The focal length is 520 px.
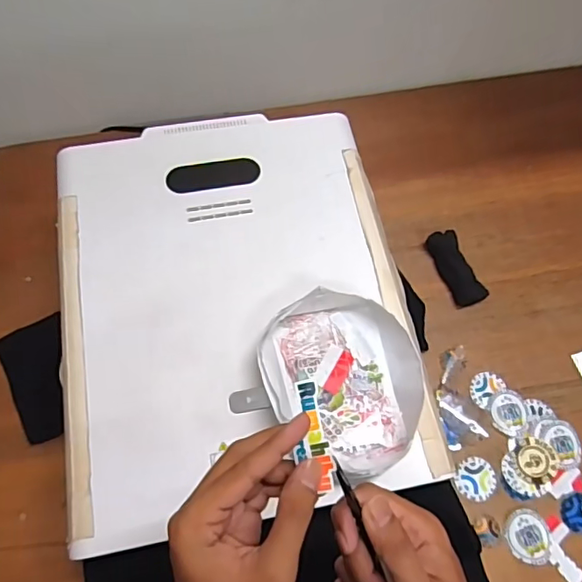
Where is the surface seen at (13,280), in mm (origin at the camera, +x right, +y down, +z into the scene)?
(-432, -17, 812)

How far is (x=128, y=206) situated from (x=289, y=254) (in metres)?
0.22

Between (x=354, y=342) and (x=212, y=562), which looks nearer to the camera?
(x=212, y=562)

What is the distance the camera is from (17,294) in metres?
0.80

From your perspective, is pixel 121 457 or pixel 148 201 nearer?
pixel 121 457

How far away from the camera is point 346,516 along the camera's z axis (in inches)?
13.00

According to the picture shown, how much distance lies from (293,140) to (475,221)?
0.36 meters

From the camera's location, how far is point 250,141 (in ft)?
2.34

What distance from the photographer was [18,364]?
2.436ft

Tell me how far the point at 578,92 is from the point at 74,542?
1.14 m

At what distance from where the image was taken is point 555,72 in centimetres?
105.2

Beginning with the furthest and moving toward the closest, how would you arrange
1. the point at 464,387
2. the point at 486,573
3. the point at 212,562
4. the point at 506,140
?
1. the point at 506,140
2. the point at 464,387
3. the point at 486,573
4. the point at 212,562

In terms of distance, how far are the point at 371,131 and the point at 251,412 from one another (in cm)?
64.1

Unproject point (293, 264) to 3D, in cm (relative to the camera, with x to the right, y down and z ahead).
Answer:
(0.3, -3.3, 64.3)

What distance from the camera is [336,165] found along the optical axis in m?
0.70

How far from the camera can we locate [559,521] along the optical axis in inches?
27.12

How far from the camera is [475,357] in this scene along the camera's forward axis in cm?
78.0

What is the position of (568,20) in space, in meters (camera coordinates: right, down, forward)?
(0.564, -0.550, 1.061)

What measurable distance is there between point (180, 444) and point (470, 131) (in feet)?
2.69

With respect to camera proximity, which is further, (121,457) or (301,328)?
(301,328)

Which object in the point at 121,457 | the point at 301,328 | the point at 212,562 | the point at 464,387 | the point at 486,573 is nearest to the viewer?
the point at 212,562

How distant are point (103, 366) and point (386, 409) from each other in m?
0.32

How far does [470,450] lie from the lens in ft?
2.37
